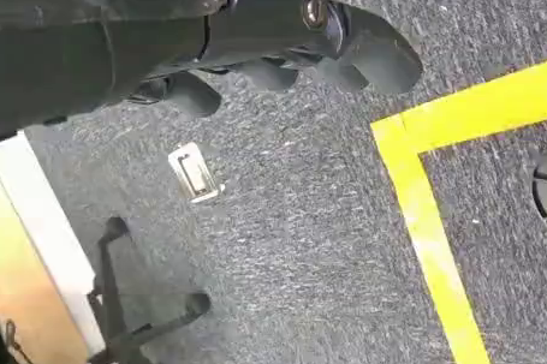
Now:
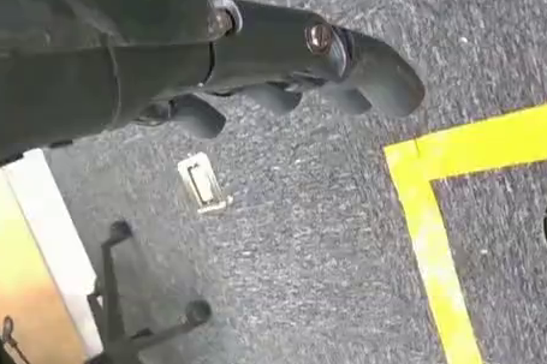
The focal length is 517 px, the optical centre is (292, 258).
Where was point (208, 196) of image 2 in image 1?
[200, 185]
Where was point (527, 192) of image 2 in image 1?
[514, 158]
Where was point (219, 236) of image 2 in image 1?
[214, 225]
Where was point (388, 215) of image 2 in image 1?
[379, 192]
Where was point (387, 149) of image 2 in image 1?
[374, 125]
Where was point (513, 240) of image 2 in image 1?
[503, 208]
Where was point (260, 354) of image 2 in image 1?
[261, 342]
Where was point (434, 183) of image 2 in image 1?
[422, 156]
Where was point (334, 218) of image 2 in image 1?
[326, 198]
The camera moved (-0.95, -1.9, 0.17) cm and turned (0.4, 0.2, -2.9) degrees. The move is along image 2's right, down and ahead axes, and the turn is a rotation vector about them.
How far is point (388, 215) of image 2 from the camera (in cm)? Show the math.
Same point in image 1: (379, 192)
Lens distortion: small
With the camera's turn undone = (379, 192) rotated by (-0.4, -0.2, 2.9) degrees = (380, 200)
Shift in y = 200 - 215 = -15 px
Pixels from centre = 200 - 258 = -58 px
Depth = (focal length · move down - pixels from centre · move ahead) / shift = (517 · (-1.9) - (-58) · 0.17) / (-15) = (-982.3 - (-9.86)) / (-15) = -972.44 / (-15) = 64.8 cm
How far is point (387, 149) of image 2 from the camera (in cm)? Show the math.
Same point in image 1: (374, 125)
Lens distortion: small
With the camera's turn undone = (374, 125) rotated by (-0.4, -0.2, 2.9) degrees = (379, 133)
Shift in y = 133 - 149 = -16 px
Pixels from centre = 133 - 258 = -125 px
Depth = (focal length · move down - pixels from centre · move ahead) / shift = (517 · (-1.9) - (-125) · 0.17) / (-16) = (-982.3 - (-21.25)) / (-16) = -961.05 / (-16) = 60.1 cm
